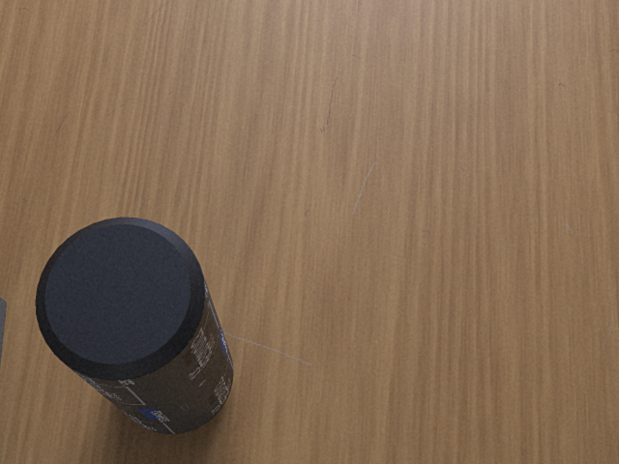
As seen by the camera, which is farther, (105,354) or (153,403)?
(153,403)

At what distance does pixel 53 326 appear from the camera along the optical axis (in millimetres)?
270

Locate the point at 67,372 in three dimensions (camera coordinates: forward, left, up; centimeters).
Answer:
(40.0, 10.9, -6.4)

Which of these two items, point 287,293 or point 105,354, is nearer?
point 105,354

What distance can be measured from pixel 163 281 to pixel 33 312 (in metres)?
0.159

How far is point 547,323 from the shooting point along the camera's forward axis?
410 millimetres

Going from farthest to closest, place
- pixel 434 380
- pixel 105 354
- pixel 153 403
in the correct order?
pixel 434 380
pixel 153 403
pixel 105 354

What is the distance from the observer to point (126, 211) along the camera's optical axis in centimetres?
42.7

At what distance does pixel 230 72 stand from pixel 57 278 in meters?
0.207

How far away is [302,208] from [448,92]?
98 millimetres

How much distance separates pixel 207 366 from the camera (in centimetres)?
31.7

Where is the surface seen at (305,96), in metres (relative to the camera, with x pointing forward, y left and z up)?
(0.450, 0.002, 0.069)

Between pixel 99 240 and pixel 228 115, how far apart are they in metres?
0.178

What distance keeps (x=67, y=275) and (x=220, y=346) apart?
75mm

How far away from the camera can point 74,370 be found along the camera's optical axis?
0.271m

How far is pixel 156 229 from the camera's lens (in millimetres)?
282

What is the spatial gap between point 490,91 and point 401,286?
115 millimetres

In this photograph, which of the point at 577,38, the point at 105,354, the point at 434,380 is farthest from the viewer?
the point at 577,38

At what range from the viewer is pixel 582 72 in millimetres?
456

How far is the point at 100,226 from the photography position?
0.282 m

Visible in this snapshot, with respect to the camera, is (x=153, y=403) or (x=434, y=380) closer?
(x=153, y=403)

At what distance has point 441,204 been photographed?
1.410 feet

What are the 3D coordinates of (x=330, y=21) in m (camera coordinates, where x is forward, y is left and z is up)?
(0.465, -0.011, 0.110)
